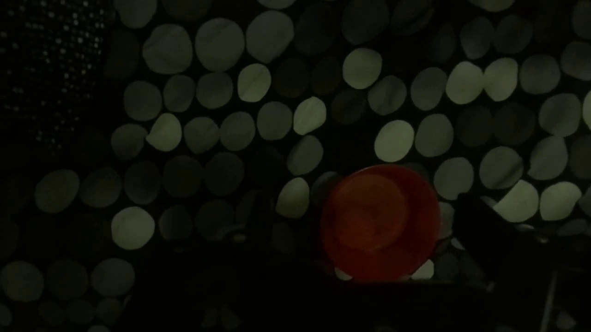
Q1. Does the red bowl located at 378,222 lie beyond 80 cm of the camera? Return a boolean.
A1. false

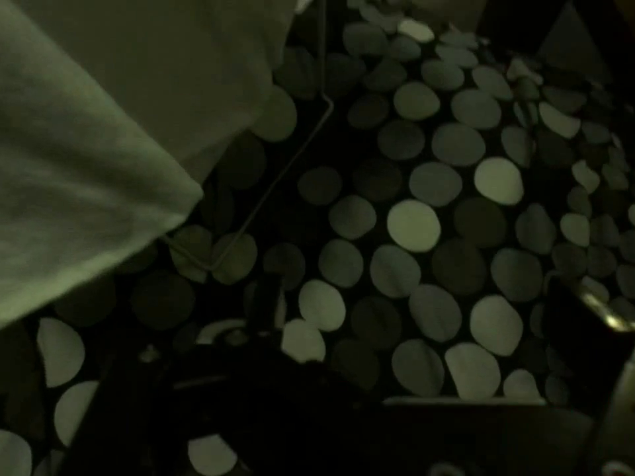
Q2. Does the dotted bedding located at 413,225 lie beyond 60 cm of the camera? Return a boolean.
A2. false

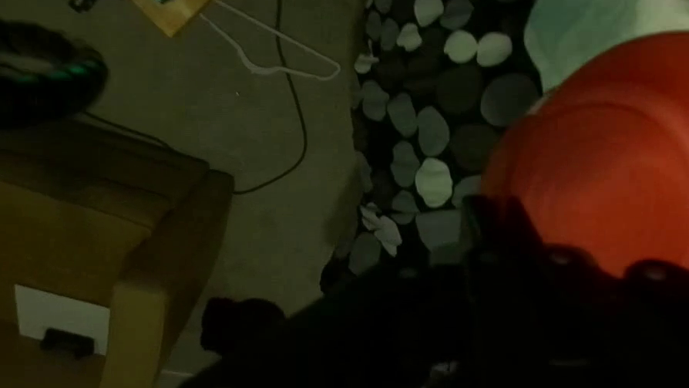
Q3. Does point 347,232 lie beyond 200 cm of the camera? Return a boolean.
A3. false

